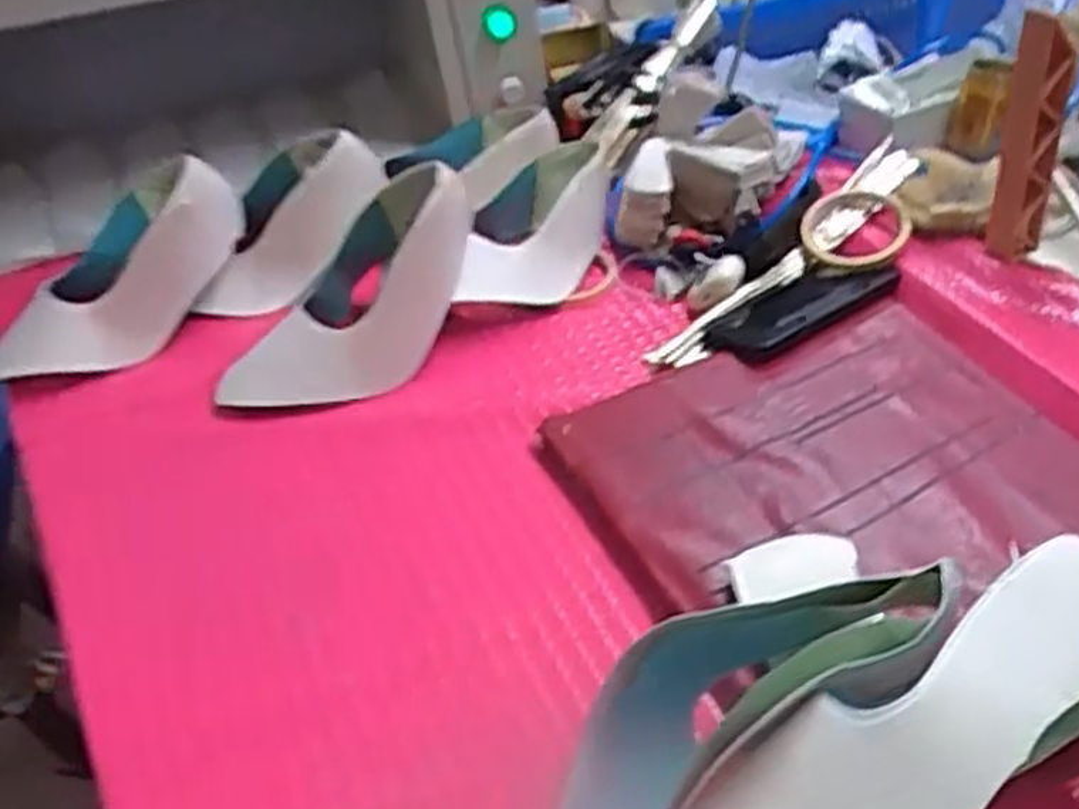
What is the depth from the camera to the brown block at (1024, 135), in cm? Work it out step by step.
Edge pixels: (1054, 15), (1002, 261)
True size across the line of sight ≈ 19.1 cm
Apparent size = √((1054 − 1002)² + (261 − 15)²) = 251 px
Focal length ≈ 1080 px
Distance from the camera = focal length × true size ÷ apparent size = 1080 × 19.1 ÷ 251 = 82.2 cm
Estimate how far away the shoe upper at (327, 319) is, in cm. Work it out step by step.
Edge pixels: (447, 166), (237, 410)
True size across the line of sight ≈ 25.3 cm
Apparent size = √((447 − 237)² + (410 − 166)²) = 322 px
Distance from the camera = focal length × true size ÷ apparent size = 1080 × 25.3 ÷ 322 = 84.9 cm
